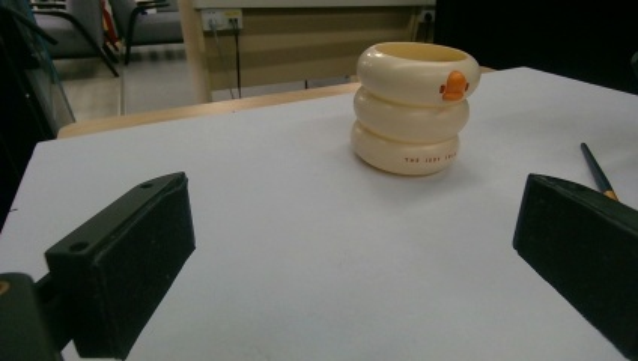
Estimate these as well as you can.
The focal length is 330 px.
[request] Depth estimate for the spot at (378, 103), please.
[reply] 0.27 m
[request] Depth estimate for the spot at (115, 134), please.
[reply] 0.35 m
[request] I'd like the distance from the camera to the spot at (91, 110).
[reply] 2.21 m
[request] Which of the spot at (270, 42) or the spot at (88, 36) is the shorter distance from the camera?
[reply] The spot at (270, 42)
[request] the depth at the spot at (91, 184)?
[reply] 0.27 m
[request] What distance separates the spot at (56, 121) from the camera?
[reply] 1.28 m
[request] Estimate the true distance between the spot at (91, 184) and the spot at (115, 134).
[reply] 0.10 m
